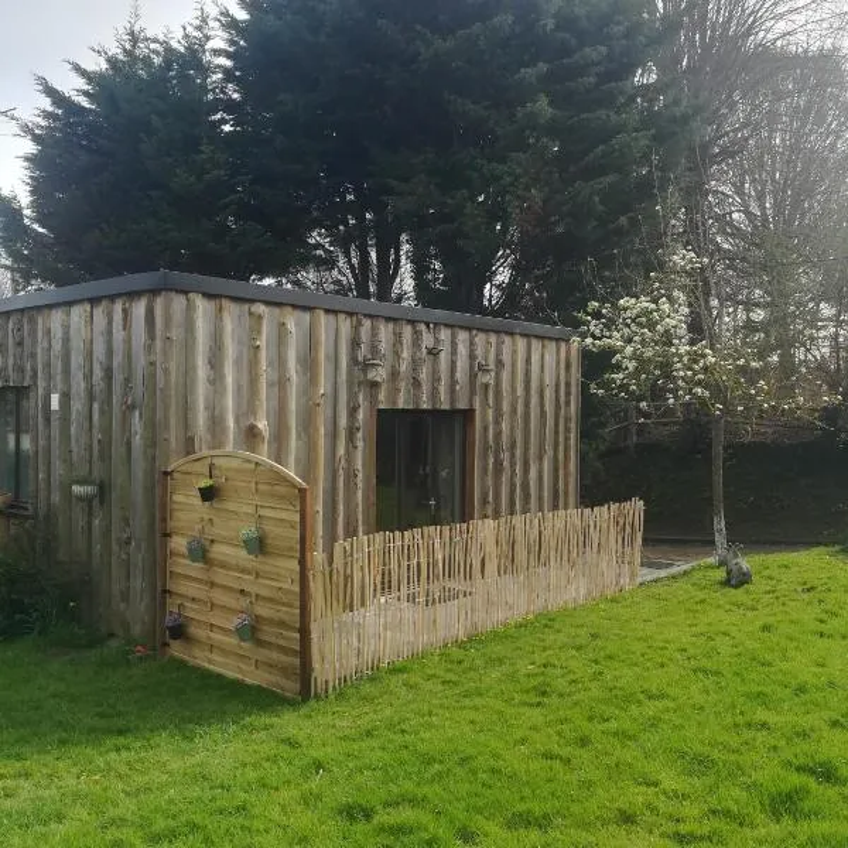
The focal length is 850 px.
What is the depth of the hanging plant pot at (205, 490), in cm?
659.0
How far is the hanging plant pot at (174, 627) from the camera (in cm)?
687.5
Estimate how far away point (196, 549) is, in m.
6.699
